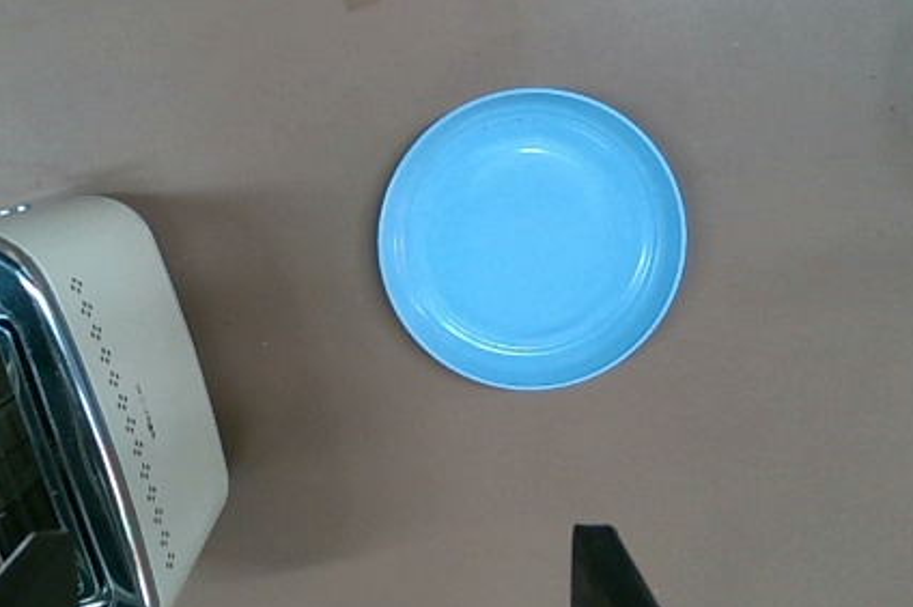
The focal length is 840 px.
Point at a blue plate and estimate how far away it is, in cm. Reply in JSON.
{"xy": [532, 231], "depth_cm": 55.8}
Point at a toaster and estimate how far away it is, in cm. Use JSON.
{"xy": [29, 323], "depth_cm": 39.9}
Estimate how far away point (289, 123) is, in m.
0.563
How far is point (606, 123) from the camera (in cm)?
53.7
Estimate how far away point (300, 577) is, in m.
0.611
